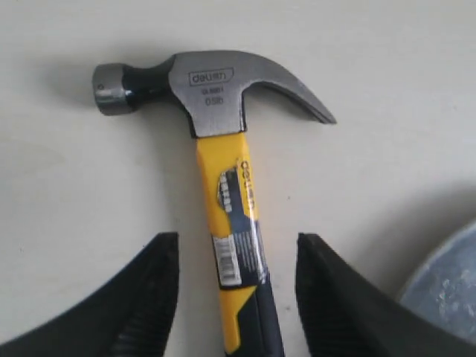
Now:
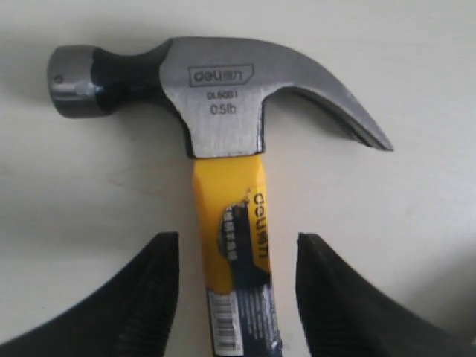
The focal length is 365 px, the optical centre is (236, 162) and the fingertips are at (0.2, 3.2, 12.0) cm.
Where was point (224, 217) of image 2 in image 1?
[220, 180]
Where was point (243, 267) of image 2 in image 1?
[236, 216]
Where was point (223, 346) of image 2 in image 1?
[226, 278]
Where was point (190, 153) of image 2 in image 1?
[193, 134]
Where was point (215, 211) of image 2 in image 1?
[213, 176]
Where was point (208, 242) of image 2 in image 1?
[210, 199]
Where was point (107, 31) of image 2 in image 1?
[129, 53]
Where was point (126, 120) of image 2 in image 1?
[146, 116]
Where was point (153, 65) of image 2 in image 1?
[164, 73]
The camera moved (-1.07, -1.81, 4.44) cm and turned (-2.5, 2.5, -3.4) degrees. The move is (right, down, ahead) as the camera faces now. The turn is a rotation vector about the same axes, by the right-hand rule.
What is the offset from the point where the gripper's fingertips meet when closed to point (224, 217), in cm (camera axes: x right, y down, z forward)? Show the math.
In image 1: (220, 180)
Lens distortion: small
Without the rotation = (220, 180) rotated by (2.5, -2.5, 3.4) degrees = (203, 163)
Shift in y = 163 - 217 = -54 px
Pixels from centre = 163 - 162 = 1 px
Depth = (focal length × move down - pixels from centre × move ahead) / shift = (365 × (-1.81) - 1 × 4.44) / (-54) = (-660.65 - 4.44) / (-54) = -665.09 / (-54) = 12.3 cm
Right of the camera = (x - centre x) × depth / focal length = (224 - 236) × 12.3 / 365 = -0.4 cm
Down from the camera = (y - centre y) × depth / focal length = (217 - 162) × 12.3 / 365 = 1.9 cm
Offset = (right, down, depth) - fingertips = (-0.4, 1.9, 12.3) - (0.2, 3.2, 12.0) = (-0.6, -1.3, 0.3) cm
Would the fingertips close on that exact spot? maybe
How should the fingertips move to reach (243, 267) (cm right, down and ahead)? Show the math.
In image 1: (236, 216)
Lens distortion: small
Without the rotation = (236, 216) rotated by (2.5, -2.5, 3.4) degrees = (217, 199)
Shift in y = 199 - 267 = -68 px
Pixels from centre = 199 - 162 = 37 px
Depth = (focal length × move down - pixels from centre × move ahead) / shift = (365 × (-1.81) - 37 × 4.44) / (-68) = (-660.65 - 164.28) / (-68) = -824.93 / (-68) = 12.1 cm
Right of the camera = (x - centre x) × depth / focal length = (243 - 236) × 12.1 / 365 = 0.2 cm
Down from the camera = (y - centre y) × depth / focal length = (267 - 162) × 12.1 / 365 = 3.5 cm
Offset = (right, down, depth) - fingertips = (0.2, 3.5, 12.1) - (0.2, 3.2, 12.0) = (0.0, 0.3, 0.1) cm
Would the fingertips close on that exact spot? yes
